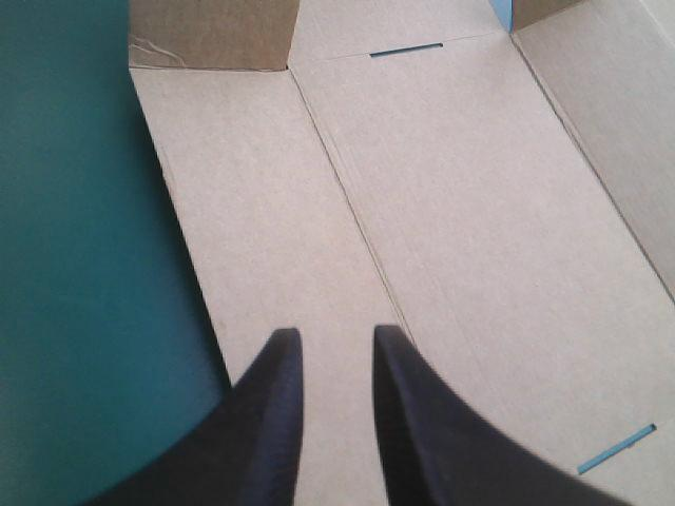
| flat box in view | Yes |
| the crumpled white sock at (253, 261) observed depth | Crumpled white sock not found |
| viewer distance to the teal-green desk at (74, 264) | 24.8 centimetres |
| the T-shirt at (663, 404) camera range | Not visible |
